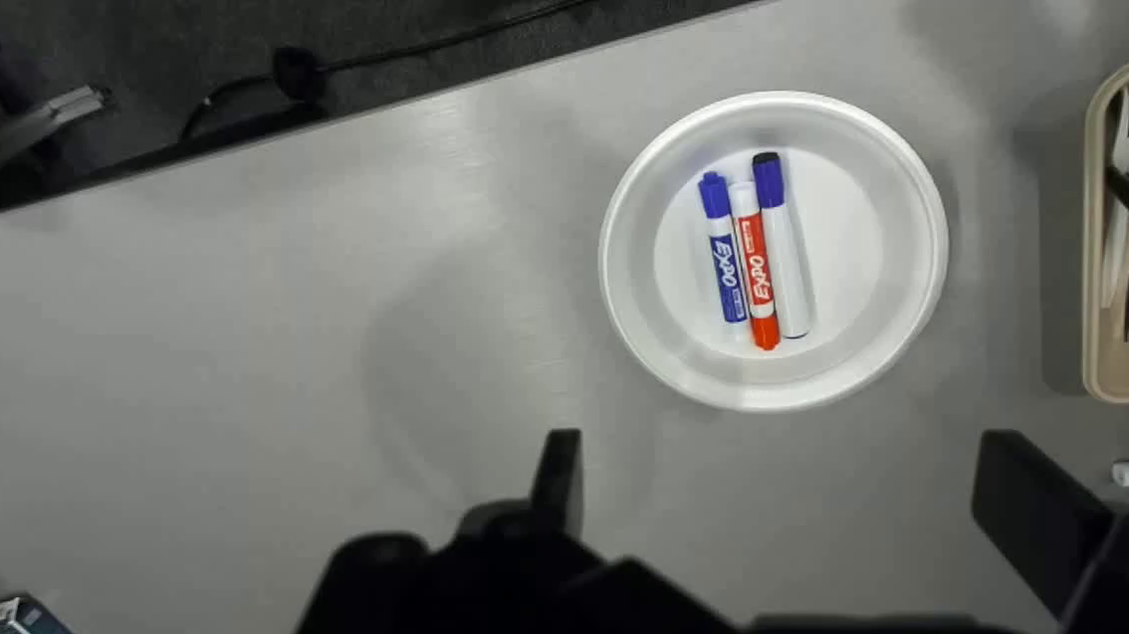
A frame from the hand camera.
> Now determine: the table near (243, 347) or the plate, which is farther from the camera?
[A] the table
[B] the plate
A
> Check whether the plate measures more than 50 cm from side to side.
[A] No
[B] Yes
A
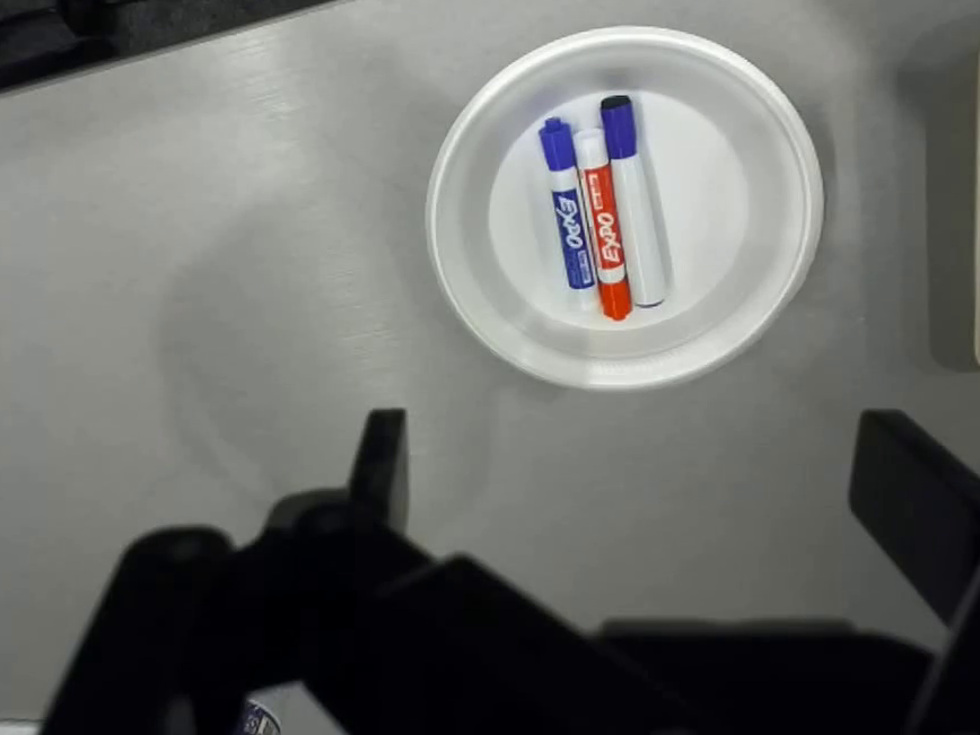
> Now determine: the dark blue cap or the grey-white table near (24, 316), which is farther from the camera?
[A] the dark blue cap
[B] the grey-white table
B
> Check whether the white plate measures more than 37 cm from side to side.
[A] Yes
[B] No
B
